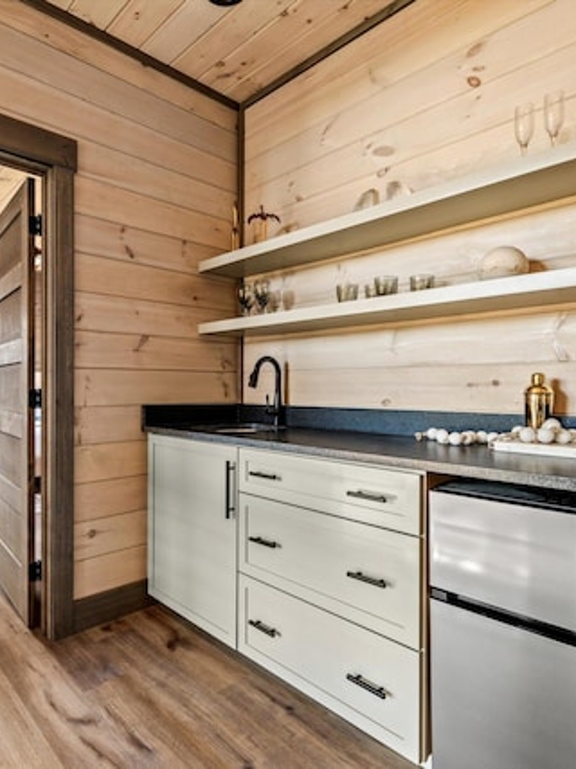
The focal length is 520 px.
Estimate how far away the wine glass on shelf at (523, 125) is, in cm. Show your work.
Opposite edges: (523, 107), (523, 152)
Real size: about 14.8 cm
Apparent size = 152 - 107 = 45 px
Depth = focal length * real size / apparent size = 520 * 14.8 / 45 = 171.0 cm
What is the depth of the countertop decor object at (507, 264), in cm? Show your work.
Opposite edges: (479, 266), (529, 259)
Real size: about 16.5 cm
Apparent size = sqrt((529 - 479)^2 + (266 - 259)^2) = 50 px
Depth = focal length * real size / apparent size = 520 * 16.5 / 50 = 171.6 cm
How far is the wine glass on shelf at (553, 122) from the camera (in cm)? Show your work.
Opposite edges: (553, 94), (553, 145)
Real size: about 16.5 cm
Apparent size = 145 - 94 = 51 px
Depth = focal length * real size / apparent size = 520 * 16.5 / 51 = 168.2 cm
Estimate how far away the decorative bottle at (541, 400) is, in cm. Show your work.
Opposite edges: (537, 372), (538, 428)
Real size: about 18.0 cm
Apparent size = sqrt((538 - 537)^2 + (428 - 372)^2) = 56 px
Depth = focal length * real size / apparent size = 520 * 18.0 / 56 = 167.1 cm
